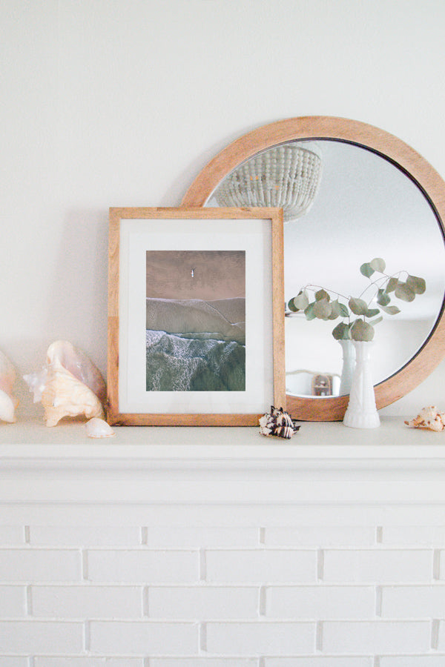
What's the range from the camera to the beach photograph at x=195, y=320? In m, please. About 0.980 m.
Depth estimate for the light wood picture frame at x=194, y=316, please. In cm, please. About 98.1 cm.
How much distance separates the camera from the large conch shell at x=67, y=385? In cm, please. About 92.4 cm.
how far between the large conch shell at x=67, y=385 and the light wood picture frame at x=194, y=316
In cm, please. About 25.4 cm.
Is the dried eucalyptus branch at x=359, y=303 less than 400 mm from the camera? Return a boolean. False
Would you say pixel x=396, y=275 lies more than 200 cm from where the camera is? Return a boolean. False
